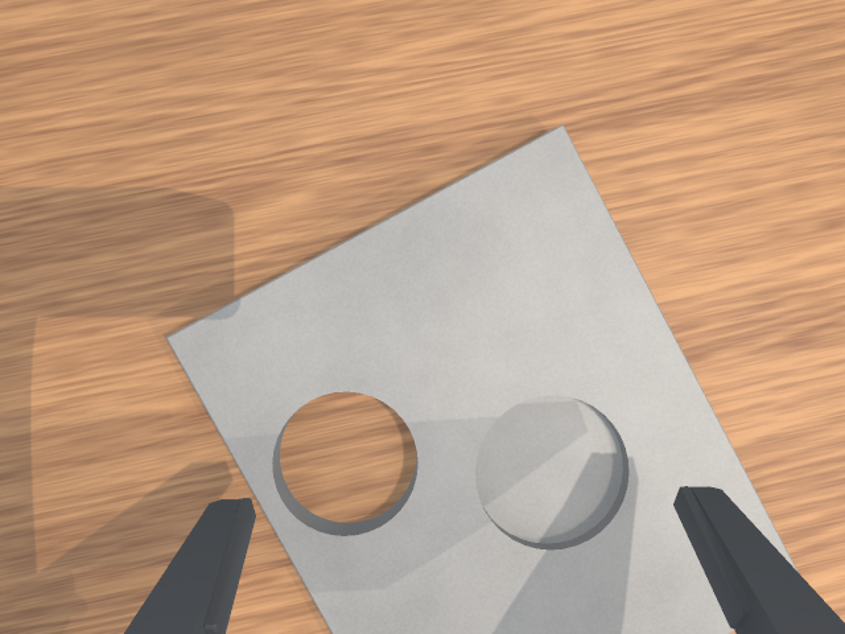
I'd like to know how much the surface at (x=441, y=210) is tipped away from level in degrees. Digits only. 0
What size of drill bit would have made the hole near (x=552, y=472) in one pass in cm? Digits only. 4.1
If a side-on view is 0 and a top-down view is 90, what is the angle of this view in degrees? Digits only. 87
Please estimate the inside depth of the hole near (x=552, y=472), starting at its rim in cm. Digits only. 0.4
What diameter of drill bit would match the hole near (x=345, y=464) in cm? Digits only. 3.8
